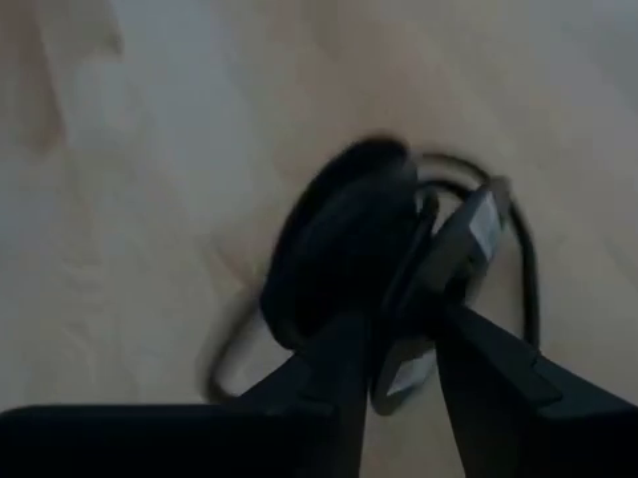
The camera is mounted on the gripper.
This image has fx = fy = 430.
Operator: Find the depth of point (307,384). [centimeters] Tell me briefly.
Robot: Measured from the camera, point (307,384) is 6.3 cm away.
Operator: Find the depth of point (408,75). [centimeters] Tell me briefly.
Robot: Measured from the camera, point (408,75) is 17.6 cm away.
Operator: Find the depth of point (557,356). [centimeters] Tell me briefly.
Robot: Measured from the camera, point (557,356) is 12.7 cm away.
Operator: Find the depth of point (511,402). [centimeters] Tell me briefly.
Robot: Measured from the camera, point (511,402) is 6.1 cm away.
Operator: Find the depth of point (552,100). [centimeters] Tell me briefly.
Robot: Measured from the camera, point (552,100) is 15.5 cm away.
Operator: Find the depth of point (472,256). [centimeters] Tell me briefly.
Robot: Measured from the camera, point (472,256) is 10.8 cm away.
